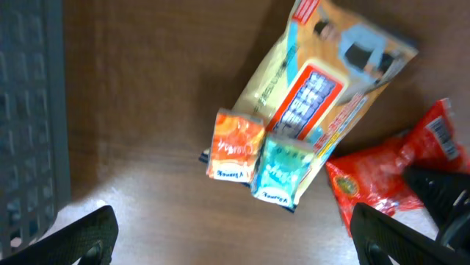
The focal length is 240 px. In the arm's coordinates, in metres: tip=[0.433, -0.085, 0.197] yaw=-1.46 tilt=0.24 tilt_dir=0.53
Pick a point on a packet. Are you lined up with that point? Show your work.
Packet: pixel (239, 129)
Spot straight below the gripper: (250, 130)
Error right in the image ≈ -0.012 m
Error up in the image ≈ 0.001 m
Image right, in the arm's axes = (cos(yaw), sin(yaw)) = (cos(-1.46), sin(-1.46)) = (0.111, -0.994)
Image up, in the arm's axes = (-sin(yaw), cos(yaw)) = (0.994, 0.111)
Move = error right * image right + error up * image up = -0.012 * (0.111, -0.994) + 0.001 * (0.994, 0.111) = (0.000, 0.012) m
Goal = tip + move = (0.433, -0.085) + (0.000, 0.012) = (0.433, -0.073) m
Length of the move = sqrt(0.000^2 + 0.012^2) = 0.012 m
Lined up (within 0.02 m)? 0.012 < 0.02, so yes
